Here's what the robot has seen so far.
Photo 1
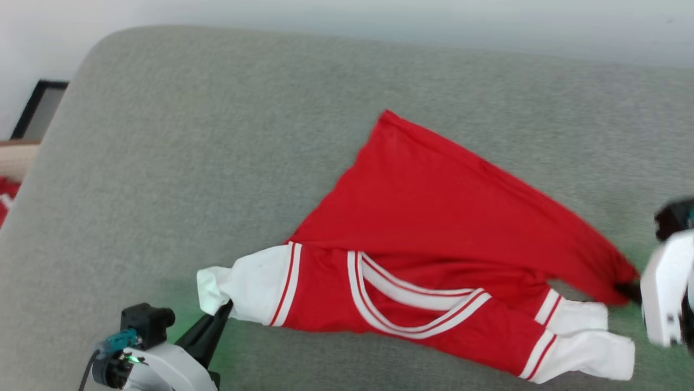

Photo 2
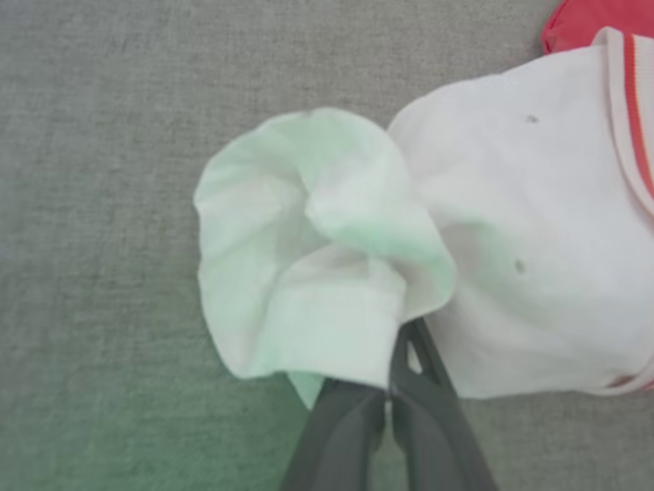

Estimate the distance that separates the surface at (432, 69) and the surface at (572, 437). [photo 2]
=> I'd say 10.8 cm.
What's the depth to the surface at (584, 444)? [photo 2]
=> About 10.2 cm.
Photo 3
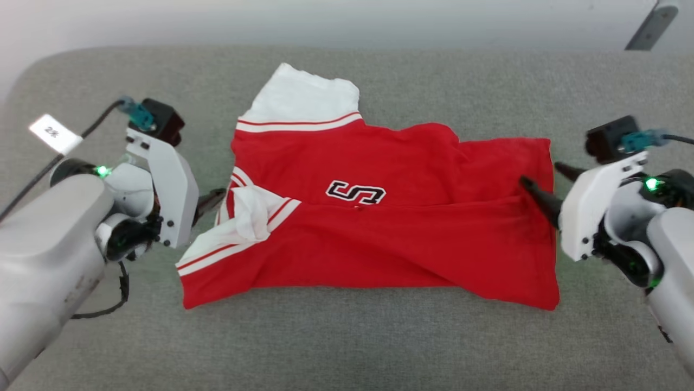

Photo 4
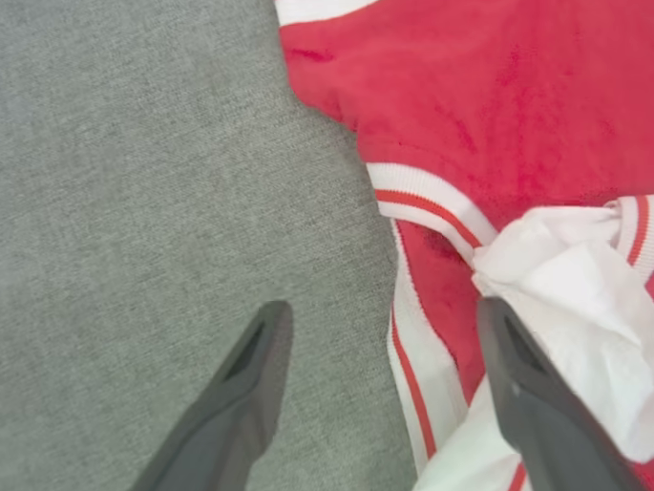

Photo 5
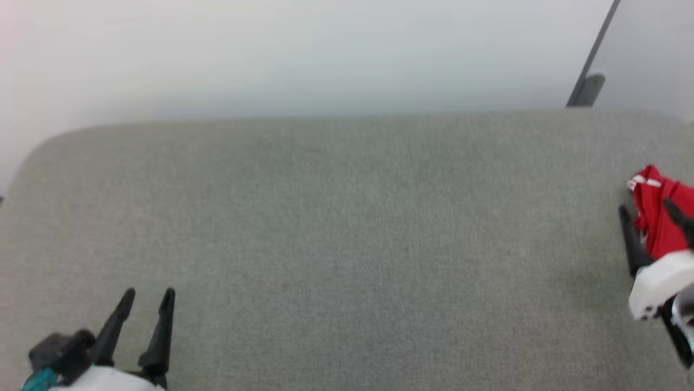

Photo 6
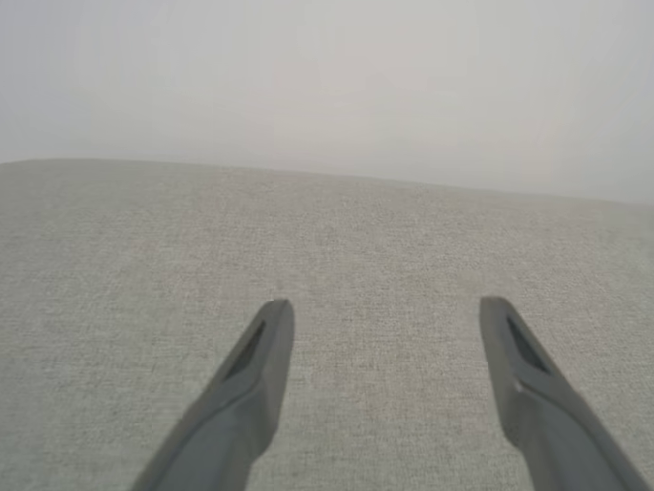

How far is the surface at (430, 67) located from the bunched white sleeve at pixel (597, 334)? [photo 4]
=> Just about 10.3 cm.
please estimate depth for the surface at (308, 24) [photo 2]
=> 14.3 cm or so.
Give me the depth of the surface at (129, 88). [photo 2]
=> Its depth is about 12.9 cm.
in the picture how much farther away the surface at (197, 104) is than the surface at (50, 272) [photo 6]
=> Close to 25.7 cm.
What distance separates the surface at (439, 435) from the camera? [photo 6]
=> Roughly 20.6 cm from the viewpoint.
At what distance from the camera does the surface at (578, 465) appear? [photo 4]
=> It's roughly 6.0 cm from the lens.
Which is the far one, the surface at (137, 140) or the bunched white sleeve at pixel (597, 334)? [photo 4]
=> The surface at (137, 140), it's more distant.
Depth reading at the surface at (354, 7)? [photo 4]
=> Roughly 16.8 cm from the viewpoint.
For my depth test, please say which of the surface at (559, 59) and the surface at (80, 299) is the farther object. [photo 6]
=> Probably the surface at (559, 59).
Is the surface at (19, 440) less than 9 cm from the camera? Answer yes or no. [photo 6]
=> No
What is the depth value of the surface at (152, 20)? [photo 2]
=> It's 14.0 cm away.
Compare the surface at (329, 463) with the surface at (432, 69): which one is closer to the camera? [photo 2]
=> Going with the surface at (329, 463).
